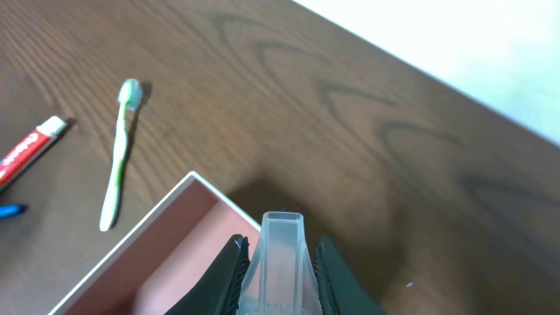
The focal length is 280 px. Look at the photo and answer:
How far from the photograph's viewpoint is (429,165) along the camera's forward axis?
12.51 inches

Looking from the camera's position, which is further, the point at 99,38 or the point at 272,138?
the point at 99,38

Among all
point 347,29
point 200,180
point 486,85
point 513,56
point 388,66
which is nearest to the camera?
point 200,180

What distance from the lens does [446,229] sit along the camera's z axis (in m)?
0.29

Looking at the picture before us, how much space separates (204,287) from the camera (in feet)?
0.20

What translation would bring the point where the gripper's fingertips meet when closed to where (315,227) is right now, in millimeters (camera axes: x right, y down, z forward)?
(40, 40, 204)

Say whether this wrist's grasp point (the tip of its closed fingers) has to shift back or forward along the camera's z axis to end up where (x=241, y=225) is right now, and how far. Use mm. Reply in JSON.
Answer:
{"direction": "forward", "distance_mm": 207}

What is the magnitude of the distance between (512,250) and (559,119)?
146mm

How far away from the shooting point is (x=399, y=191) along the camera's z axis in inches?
12.14

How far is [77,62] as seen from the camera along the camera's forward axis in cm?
40.9

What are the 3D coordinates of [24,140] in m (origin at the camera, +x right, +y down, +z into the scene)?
(-0.302, -0.019, 0.336)

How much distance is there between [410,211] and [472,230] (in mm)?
62

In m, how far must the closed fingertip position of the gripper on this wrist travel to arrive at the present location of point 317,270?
0.03

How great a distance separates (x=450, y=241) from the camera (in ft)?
0.94

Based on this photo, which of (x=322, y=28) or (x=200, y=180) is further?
(x=322, y=28)

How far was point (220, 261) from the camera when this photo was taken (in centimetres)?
6.9

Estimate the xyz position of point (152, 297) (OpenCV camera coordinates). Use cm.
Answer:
(-12.3, 14.0, 27.8)

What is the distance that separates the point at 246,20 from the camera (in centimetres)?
42.2

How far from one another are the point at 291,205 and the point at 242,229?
0.06 m

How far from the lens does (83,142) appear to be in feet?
1.16

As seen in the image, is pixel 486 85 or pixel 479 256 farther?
pixel 486 85

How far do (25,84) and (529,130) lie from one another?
0.66m

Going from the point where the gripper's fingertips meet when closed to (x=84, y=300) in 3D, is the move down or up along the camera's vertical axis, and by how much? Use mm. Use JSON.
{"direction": "down", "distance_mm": 77}

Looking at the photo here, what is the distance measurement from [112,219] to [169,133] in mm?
116

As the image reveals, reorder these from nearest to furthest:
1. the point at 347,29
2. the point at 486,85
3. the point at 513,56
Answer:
the point at 513,56, the point at 486,85, the point at 347,29

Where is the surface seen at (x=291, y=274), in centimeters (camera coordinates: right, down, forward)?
(0.4, 3.1, 7.5)

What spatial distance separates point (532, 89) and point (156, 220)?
15.12 inches
